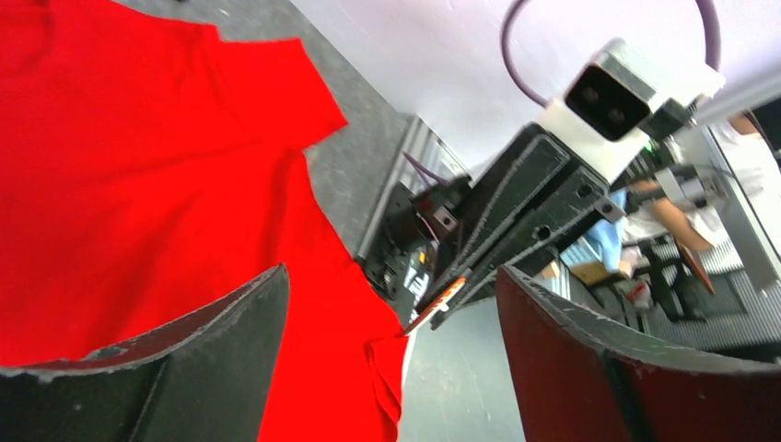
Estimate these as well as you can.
Looking at the image, how far left or right of the fingertips is the bright red T-shirt seen at x=161, y=120?
Options: right: 243 mm | left: 243 mm
left: 243 mm
Along the tool's pointing axis, how far past the tip is the bright red T-shirt seen at x=161, y=120?
Options: 268 mm | 505 mm
268 mm
